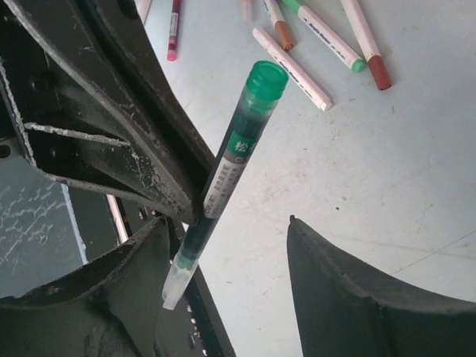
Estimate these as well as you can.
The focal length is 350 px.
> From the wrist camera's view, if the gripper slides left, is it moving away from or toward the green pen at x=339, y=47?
Away from
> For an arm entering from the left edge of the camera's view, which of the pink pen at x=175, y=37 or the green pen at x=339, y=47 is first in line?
The pink pen
